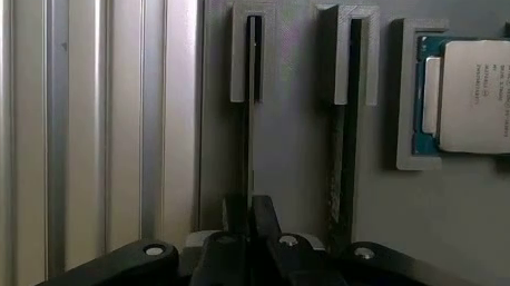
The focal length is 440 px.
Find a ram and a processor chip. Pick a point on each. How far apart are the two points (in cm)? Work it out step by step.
Ram: at (252, 92), depth: about 15.4 cm
Processor chip: at (484, 92), depth: about 16.1 cm
Difference in the image plane: about 8.7 cm
Depth difference = 16.1 - 15.4 = 0.7 cm
Total distance = sqrt(difference in the image plane^2 + depth difference^2) = sqrt(8.7^2 + 0.7^2) = 8.7 cm
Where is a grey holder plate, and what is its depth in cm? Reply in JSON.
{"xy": [300, 171], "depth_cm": 17.7}
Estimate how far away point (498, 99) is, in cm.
16.1
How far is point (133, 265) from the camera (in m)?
0.097
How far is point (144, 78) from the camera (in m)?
0.185
